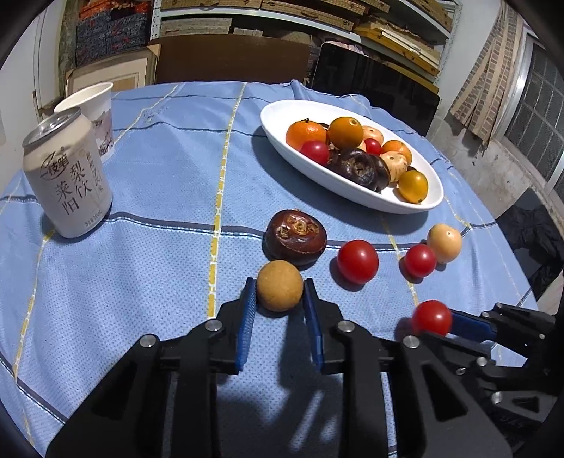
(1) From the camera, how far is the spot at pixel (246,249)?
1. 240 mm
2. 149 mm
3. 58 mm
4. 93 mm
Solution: 2
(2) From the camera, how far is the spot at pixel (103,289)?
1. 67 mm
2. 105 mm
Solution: 2
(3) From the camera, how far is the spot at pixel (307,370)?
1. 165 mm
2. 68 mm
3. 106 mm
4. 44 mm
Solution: 3
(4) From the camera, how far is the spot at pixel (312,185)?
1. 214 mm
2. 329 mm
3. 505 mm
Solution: 1
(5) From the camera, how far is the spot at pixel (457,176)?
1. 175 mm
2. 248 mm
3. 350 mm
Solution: 3
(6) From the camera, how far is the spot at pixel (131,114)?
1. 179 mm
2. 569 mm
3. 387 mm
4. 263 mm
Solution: 4
